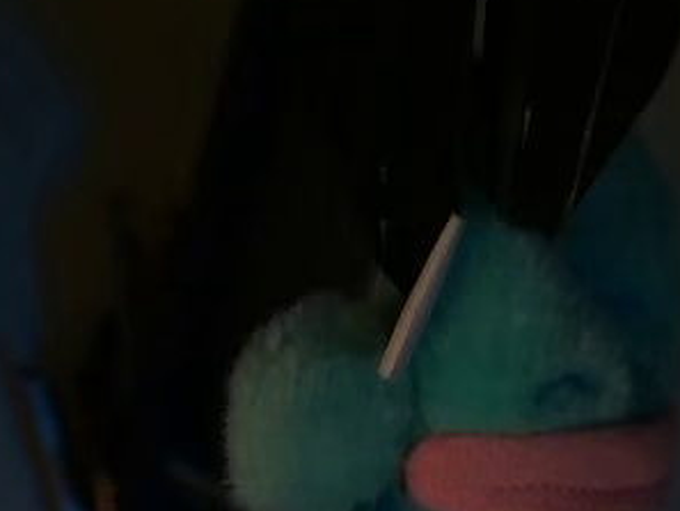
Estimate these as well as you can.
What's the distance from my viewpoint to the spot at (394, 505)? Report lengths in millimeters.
about 94 mm
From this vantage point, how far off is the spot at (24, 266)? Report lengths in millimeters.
about 154 mm
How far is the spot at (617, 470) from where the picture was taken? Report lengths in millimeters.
about 100 mm
